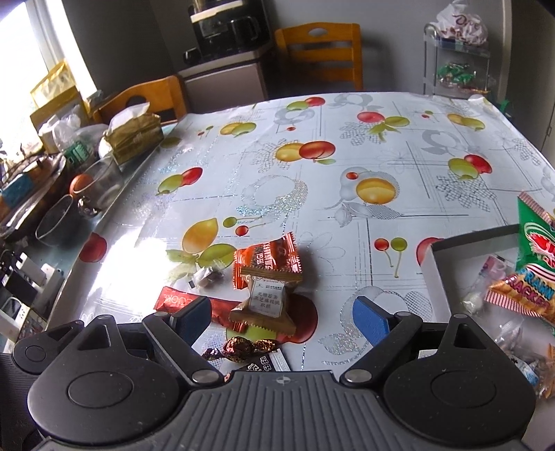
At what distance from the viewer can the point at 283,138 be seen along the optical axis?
1.486ft

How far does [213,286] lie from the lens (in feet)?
0.91

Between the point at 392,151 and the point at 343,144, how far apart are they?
0.276ft

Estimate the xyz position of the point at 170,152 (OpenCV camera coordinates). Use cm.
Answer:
(-25.3, -18.9, 51.6)

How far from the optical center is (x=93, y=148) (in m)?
0.57

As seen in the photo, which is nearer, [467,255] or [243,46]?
[467,255]

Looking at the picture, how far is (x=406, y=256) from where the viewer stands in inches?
9.98

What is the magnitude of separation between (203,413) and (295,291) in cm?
21.6

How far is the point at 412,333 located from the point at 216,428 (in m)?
0.07

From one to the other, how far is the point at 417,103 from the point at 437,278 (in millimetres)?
468

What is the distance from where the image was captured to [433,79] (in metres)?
0.98

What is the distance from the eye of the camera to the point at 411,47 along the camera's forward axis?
3.141 ft

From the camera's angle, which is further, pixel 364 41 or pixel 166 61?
pixel 166 61

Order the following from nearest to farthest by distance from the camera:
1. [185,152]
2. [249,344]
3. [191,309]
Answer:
[191,309]
[249,344]
[185,152]

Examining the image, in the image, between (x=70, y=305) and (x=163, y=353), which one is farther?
(x=70, y=305)

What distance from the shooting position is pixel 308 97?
56.4cm

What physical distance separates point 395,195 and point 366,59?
122.8 centimetres

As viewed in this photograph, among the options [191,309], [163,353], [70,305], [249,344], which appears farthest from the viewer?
[70,305]

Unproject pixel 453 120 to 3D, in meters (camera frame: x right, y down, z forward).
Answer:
(0.353, -0.241, 0.411)

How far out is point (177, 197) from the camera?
40.3cm

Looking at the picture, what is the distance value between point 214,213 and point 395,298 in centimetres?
26.1

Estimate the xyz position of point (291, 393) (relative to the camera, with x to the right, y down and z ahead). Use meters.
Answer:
(0.002, 0.035, 0.050)

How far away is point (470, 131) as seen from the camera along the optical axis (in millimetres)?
379
